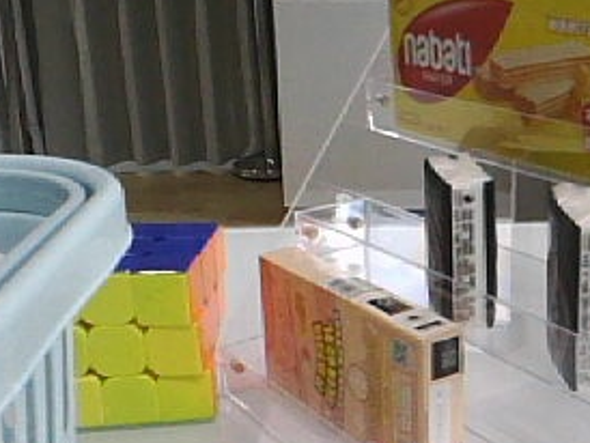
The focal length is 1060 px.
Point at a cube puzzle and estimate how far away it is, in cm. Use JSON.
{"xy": [147, 334], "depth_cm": 56.0}
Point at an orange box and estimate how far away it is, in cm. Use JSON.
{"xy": [563, 72], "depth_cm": 48.5}
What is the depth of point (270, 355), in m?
0.601
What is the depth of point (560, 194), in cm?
44.7
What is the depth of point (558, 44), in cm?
48.2
